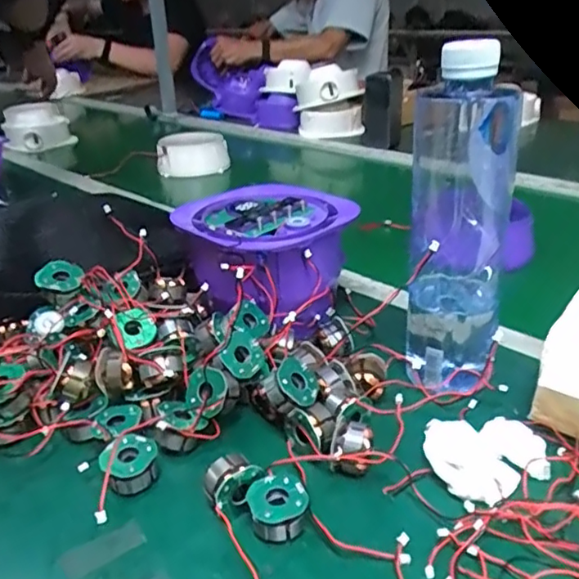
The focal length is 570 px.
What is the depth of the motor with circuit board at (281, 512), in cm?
30.5
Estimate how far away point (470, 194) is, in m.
0.34
